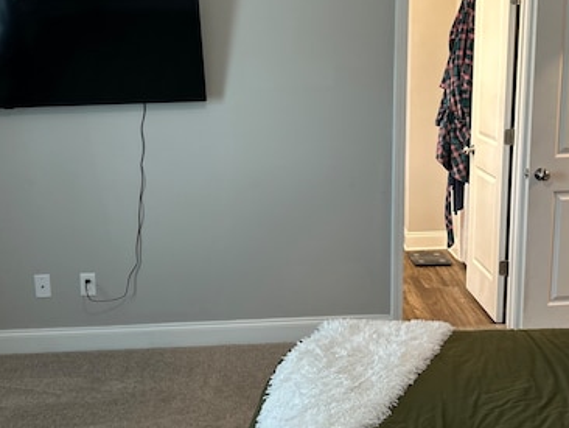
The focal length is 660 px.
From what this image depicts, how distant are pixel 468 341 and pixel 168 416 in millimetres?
1486

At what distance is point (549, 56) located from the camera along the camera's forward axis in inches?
126

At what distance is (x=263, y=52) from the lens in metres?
3.29

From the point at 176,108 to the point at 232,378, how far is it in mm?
1374

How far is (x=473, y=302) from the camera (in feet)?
13.8

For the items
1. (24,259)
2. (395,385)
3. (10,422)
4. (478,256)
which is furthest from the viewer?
(478,256)

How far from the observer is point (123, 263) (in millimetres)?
3540

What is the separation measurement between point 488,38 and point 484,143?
617 mm

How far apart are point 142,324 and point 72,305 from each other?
1.26ft

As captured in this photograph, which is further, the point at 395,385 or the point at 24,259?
the point at 24,259

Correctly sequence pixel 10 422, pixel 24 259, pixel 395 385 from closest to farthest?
pixel 395 385
pixel 10 422
pixel 24 259

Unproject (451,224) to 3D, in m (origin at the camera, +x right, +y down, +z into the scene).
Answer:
(1.17, 0.07, 4.58)

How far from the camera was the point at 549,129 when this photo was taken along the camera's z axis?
328cm

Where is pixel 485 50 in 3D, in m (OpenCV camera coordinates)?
(1.17, -0.95, 3.77)

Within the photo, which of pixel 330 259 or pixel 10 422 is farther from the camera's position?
pixel 330 259

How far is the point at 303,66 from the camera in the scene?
10.9 feet

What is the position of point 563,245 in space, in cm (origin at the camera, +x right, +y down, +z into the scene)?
(145, 16, 342)

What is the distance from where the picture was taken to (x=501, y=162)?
360 centimetres

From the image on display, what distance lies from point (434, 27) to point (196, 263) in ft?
8.78

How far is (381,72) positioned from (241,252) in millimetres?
1199

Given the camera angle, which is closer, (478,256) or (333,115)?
(333,115)

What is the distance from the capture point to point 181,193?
3.45 meters

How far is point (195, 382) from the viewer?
326 centimetres
